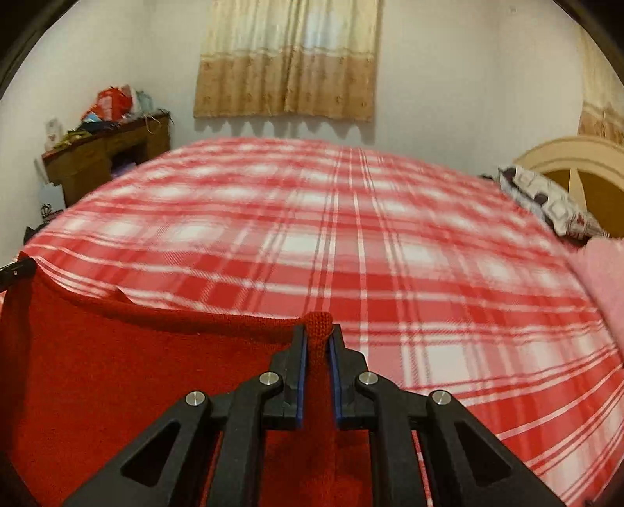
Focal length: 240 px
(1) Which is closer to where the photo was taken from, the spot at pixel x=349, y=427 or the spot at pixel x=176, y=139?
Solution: the spot at pixel x=349, y=427
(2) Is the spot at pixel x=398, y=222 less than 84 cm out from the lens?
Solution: yep
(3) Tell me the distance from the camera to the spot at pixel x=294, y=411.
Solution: roughly 6.3 cm
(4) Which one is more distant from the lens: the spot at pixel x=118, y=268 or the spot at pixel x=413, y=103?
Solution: the spot at pixel x=413, y=103
